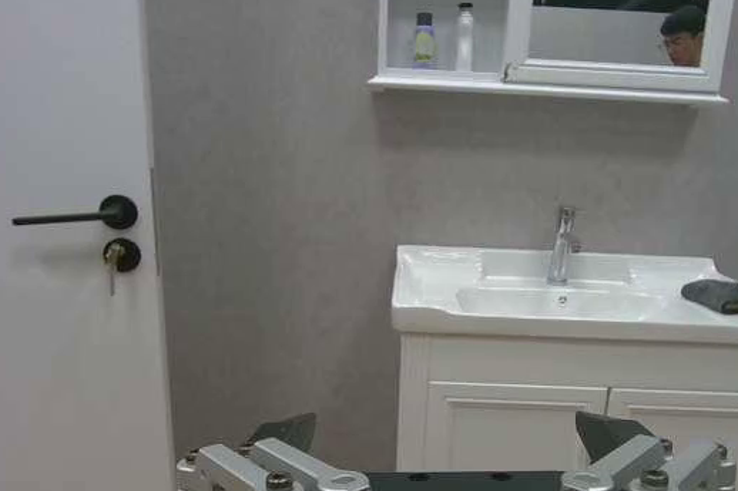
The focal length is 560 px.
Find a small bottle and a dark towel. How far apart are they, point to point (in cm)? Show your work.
Small bottle: at (423, 41), depth ≈ 120.7 cm
Dark towel: at (727, 298), depth ≈ 114.1 cm
Gap across the image ≈ 83.3 cm
Depth gap = 120.7 - 114.1 = 6.6 cm
Total distance = sqrt(gap across the image^2 + depth gap^2) = sqrt(83.3^2 + 6.6^2) = 83.6 cm
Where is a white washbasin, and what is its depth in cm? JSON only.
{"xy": [459, 291], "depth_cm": 126.5}
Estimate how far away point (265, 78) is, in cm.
128.6
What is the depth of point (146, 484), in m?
0.93
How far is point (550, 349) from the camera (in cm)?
98.3
